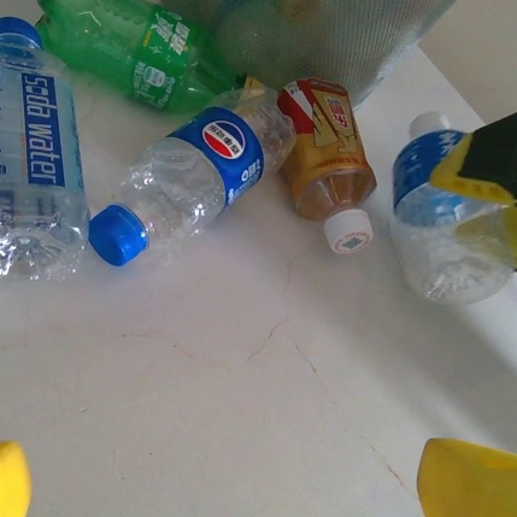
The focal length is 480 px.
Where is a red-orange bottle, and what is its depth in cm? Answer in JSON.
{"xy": [325, 157], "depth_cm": 32.1}
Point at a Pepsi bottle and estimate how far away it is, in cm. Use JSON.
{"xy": [191, 169], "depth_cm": 26.1}
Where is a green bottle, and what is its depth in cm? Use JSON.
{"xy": [136, 48], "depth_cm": 30.3}
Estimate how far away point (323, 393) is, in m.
0.285
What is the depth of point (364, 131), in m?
0.452
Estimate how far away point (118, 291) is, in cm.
26.4
